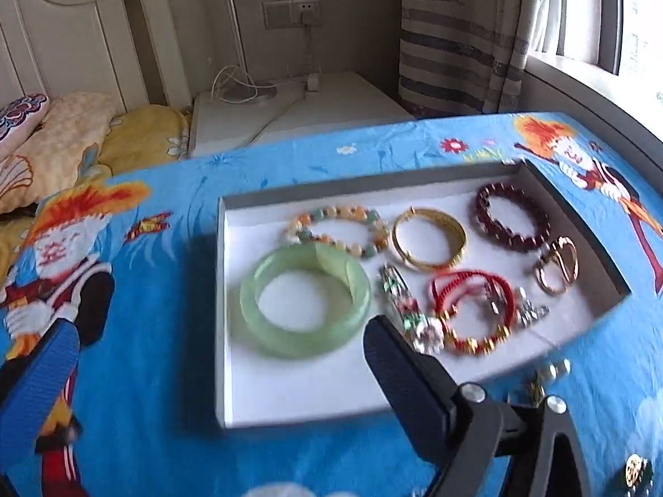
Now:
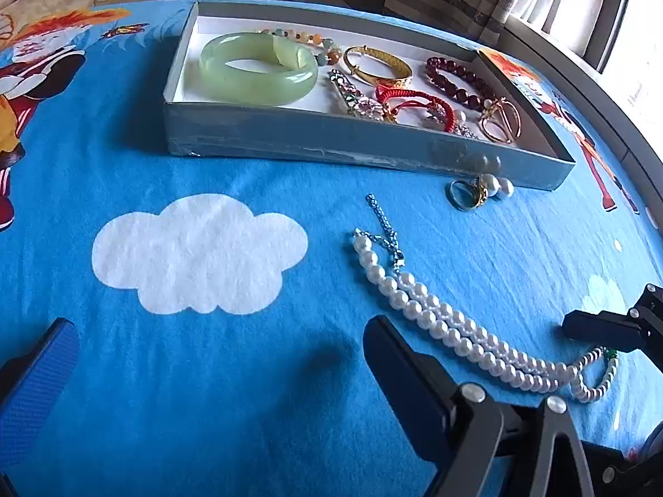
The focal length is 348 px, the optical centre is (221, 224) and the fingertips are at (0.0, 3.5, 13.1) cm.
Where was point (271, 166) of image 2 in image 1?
[331, 438]
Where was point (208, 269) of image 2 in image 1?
out of view
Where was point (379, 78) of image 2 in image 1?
[433, 265]
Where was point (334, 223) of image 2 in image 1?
[393, 490]
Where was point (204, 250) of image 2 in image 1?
out of view
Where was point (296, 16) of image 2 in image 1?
[332, 188]
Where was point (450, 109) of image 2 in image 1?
[509, 289]
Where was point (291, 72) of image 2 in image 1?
[343, 306]
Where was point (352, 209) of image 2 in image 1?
[410, 469]
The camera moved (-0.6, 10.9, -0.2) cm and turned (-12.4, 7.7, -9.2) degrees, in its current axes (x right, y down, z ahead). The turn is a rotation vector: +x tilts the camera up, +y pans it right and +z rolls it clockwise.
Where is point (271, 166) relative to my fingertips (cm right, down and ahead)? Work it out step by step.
Same point in image 1: (331, 438)
Lens distortion: too large to triangulate
Depth by eye ≈ 17.1 cm
Right of the camera = (x − centre x) × depth / focal length = (271 − 221) × 17.1 / 348 = 2.5 cm
Down from the camera = (y − centre y) × depth / focal length = (166 − 224) × 17.1 / 348 = -2.9 cm
From the fingertips = (right, down, depth) − fingertips = (2.5, -2.9, 17.1) − (0.0, 3.5, 13.1) = (2.5, -6.4, 4.0) cm
Between the fingers? no
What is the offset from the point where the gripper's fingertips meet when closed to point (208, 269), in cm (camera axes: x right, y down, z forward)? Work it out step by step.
Same point in image 1: out of view, so can't triangulate
Depth by eye ≈ 13.6 cm
Right of the camera = (x − centre x) × depth / focal length = (208 − 221) × 13.6 / 348 = -0.5 cm
Down from the camera = (y − centre y) × depth / focal length = (269 − 224) × 13.6 / 348 = 1.8 cm
From the fingertips = (right, down, depth) − fingertips = (-0.5, 1.8, 13.6) − (0.0, 3.5, 13.1) = (-0.5, -1.7, 0.5) cm
Between the fingers? maybe
